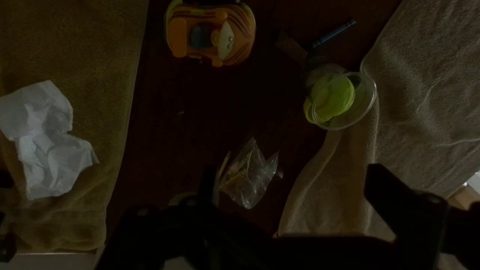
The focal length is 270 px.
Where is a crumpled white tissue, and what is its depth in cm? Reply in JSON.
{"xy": [48, 138], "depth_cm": 41.6}
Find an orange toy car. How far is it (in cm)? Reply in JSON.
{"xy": [240, 45], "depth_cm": 36.6}
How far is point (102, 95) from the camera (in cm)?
41.9
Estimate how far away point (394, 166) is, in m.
0.696
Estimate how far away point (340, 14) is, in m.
0.425
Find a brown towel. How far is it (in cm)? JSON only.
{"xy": [93, 56], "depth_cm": 38.0}
